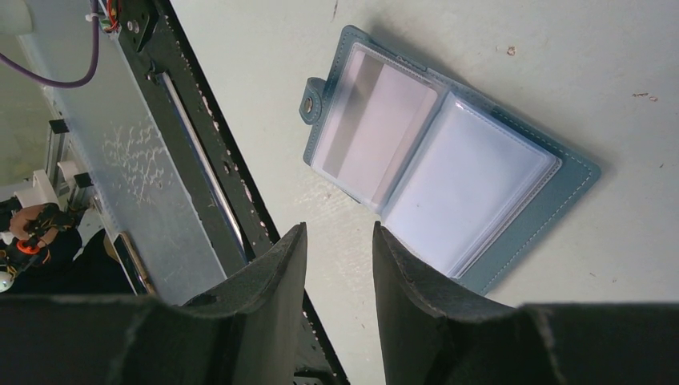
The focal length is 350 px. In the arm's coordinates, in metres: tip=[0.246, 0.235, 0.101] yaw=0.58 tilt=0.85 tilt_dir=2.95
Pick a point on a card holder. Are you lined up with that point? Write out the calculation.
Card holder: pixel (470, 182)
Where the gripper would land if it went straight down: (421, 186)
Gap right in the picture ≈ 0.028 m
Gap up in the picture ≈ 0.008 m
Picture right, in the arm's axes = (cos(yaw), sin(yaw)) = (cos(0.58), sin(0.58)) = (0.836, 0.548)
Picture up, in the arm's axes = (-sin(yaw), cos(yaw)) = (-0.548, 0.836)
Move = gap right × picture right + gap up × picture up = 0.028 × (0.836, 0.548) + 0.008 × (-0.548, 0.836) = (0.019, 0.022) m
Target = tip + move = (0.246, 0.235) + (0.019, 0.022) = (0.265, 0.257) m
Length of the move = √(0.019² + 0.022²) = 0.029 m
Lined up (within 0.02 m)? 0.029 ≥ 0.02, so no
